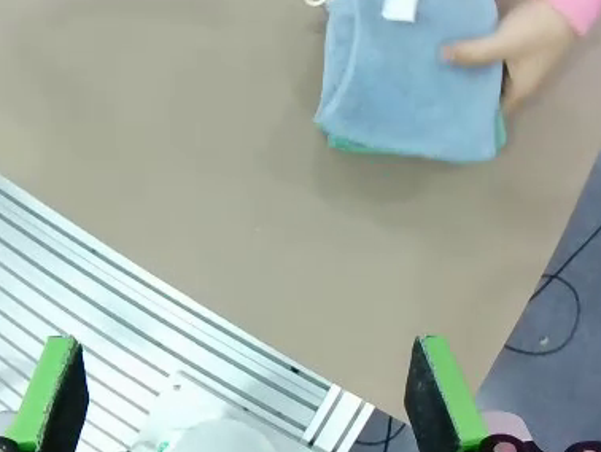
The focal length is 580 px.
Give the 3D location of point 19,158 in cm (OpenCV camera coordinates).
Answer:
(-31.7, -7.4, 59.7)

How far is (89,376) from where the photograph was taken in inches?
28.43

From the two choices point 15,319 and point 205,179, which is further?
point 15,319

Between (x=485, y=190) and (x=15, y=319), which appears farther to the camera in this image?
(x=15, y=319)

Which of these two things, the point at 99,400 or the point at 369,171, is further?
the point at 99,400

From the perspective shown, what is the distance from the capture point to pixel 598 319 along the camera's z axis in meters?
1.388

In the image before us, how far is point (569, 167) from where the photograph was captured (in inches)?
21.73

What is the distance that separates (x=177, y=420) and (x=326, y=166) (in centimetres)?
37.9

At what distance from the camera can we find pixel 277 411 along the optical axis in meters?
0.699

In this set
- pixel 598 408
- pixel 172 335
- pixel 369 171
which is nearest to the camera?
pixel 369 171

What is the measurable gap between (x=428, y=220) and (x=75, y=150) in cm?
38.1

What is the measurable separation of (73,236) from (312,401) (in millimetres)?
379

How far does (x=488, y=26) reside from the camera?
1.667 ft

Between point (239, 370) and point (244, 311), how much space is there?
167 mm

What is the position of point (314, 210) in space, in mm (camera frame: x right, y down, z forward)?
(14, -15, 570)

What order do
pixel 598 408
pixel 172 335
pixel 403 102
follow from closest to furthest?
pixel 403 102 < pixel 172 335 < pixel 598 408

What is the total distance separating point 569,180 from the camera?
1.810 ft

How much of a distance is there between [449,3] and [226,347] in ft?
1.558

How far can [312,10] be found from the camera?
22.78 inches

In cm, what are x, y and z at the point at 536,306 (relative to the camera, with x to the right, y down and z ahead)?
(61.5, 21.4, 141.0)

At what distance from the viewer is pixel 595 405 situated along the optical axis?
1.378 m

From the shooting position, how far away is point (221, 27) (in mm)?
585

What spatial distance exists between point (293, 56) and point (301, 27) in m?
0.033
